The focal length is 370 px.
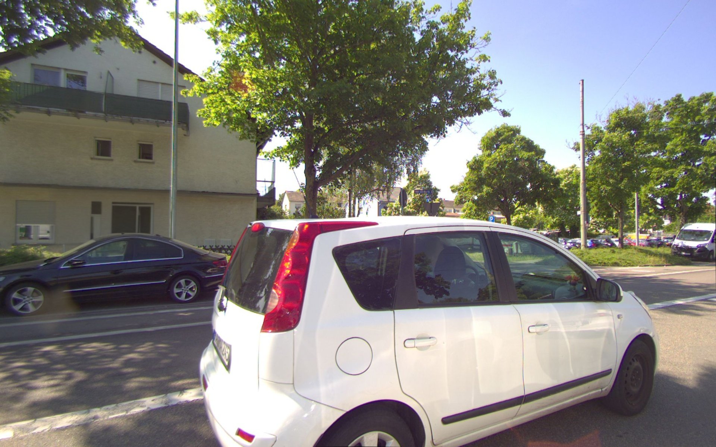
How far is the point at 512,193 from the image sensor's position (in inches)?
1271

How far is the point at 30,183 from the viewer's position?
14.1m

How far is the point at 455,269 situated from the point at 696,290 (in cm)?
943

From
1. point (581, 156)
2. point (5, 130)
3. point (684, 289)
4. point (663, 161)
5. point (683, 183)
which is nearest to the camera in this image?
point (684, 289)

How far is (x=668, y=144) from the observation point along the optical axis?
27.0m

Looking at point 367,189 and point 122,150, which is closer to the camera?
point 122,150

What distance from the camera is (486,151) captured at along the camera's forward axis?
27040 millimetres

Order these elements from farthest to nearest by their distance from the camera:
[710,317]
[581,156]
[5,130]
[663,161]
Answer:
1. [663,161]
2. [581,156]
3. [5,130]
4. [710,317]

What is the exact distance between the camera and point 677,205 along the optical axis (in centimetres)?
2955

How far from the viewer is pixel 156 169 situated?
55.0 ft

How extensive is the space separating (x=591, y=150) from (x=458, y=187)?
30.0 feet

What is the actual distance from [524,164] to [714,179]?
1837 cm

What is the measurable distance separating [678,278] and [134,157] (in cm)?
2159

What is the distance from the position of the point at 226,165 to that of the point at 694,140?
1346 inches

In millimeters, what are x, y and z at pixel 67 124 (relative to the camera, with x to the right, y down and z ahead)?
(-12382, -4136, 15504)

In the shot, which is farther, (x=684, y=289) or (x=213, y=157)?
(x=213, y=157)

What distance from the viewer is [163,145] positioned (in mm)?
16883

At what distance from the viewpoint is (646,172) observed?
91.1 feet

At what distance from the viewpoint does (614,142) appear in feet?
71.8

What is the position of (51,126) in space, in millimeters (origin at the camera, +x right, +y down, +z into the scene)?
(-12885, -4008, 15313)

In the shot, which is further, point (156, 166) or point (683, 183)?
point (683, 183)

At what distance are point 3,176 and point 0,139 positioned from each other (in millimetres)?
1400

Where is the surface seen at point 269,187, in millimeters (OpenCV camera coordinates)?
(-5128, -2096, 20585)
